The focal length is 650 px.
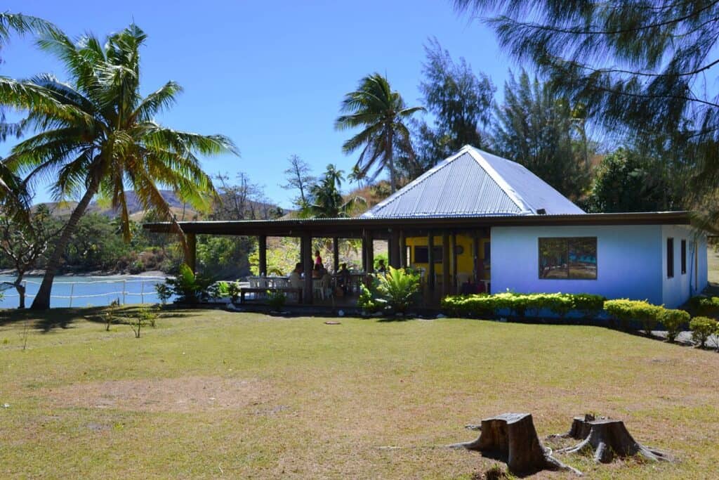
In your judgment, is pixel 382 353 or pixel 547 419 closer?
pixel 547 419

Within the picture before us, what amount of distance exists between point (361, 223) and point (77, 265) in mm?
45445

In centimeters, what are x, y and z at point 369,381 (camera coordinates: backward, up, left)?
(-856, -188, -13)

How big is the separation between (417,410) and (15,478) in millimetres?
3865

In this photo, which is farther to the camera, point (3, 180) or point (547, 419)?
point (3, 180)

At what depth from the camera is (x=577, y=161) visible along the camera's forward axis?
4056 centimetres

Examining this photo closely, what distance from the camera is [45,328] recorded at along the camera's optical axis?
47.1ft

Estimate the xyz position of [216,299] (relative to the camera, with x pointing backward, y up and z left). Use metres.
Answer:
(-20.86, -1.90, 4.60)

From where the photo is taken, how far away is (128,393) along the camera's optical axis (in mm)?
7820

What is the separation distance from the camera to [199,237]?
50.0m

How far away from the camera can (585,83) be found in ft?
16.6

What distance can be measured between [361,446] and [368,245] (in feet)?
56.1

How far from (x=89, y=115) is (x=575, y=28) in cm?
1538

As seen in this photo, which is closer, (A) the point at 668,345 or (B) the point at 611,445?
(B) the point at 611,445

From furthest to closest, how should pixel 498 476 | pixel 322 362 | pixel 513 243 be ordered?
pixel 513 243 → pixel 322 362 → pixel 498 476

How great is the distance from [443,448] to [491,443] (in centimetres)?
41

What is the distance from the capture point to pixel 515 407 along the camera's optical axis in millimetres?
7027

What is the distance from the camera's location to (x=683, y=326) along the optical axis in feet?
46.6

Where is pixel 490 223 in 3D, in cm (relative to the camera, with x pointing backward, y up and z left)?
(-1669, 42, -338)

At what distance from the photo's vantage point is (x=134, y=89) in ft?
60.1

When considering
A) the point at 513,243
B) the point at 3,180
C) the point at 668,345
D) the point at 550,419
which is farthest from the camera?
the point at 513,243

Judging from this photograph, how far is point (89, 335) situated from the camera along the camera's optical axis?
43.2 feet

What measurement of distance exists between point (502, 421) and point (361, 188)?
60623mm
